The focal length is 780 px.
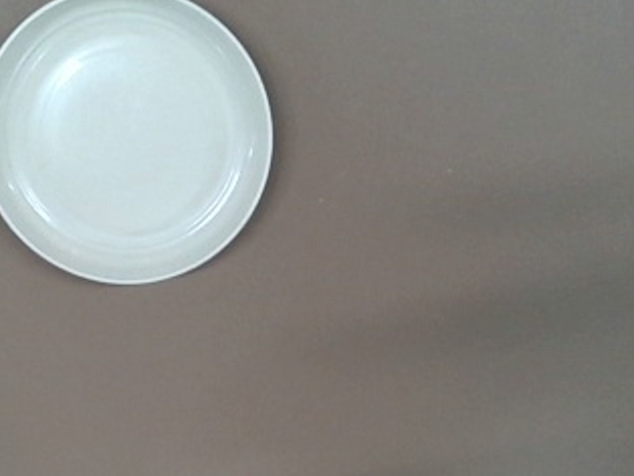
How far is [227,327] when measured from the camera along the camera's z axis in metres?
0.584

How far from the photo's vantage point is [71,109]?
0.526 metres

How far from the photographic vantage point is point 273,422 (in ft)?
1.994

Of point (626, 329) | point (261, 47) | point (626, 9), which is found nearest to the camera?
point (261, 47)

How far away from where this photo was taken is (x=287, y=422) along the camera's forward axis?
610 millimetres

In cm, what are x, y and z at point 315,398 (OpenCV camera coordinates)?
(-0.2, 12.5, 60.9)

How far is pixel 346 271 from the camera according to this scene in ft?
1.934

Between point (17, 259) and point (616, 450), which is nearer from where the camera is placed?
point (17, 259)

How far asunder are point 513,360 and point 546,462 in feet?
0.320

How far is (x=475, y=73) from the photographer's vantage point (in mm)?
572

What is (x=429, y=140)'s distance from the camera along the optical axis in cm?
57.8

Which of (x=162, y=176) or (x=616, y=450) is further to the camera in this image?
(x=616, y=450)

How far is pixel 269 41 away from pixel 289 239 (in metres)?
0.139

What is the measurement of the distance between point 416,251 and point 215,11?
224 mm

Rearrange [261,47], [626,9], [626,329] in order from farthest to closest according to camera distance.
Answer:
[626,329]
[626,9]
[261,47]

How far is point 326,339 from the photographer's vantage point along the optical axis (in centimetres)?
59.9

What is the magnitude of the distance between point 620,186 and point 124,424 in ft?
1.342

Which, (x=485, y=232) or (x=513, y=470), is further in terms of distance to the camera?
(x=513, y=470)

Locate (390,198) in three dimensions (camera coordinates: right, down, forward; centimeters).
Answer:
(5.1, -2.7, 58.3)

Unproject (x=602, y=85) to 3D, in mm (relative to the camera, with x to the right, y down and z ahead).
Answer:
(195, -104, 589)

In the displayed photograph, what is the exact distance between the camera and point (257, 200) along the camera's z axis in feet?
1.780

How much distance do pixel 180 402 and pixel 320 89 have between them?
25.5 cm

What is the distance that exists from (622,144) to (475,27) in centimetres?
13.8
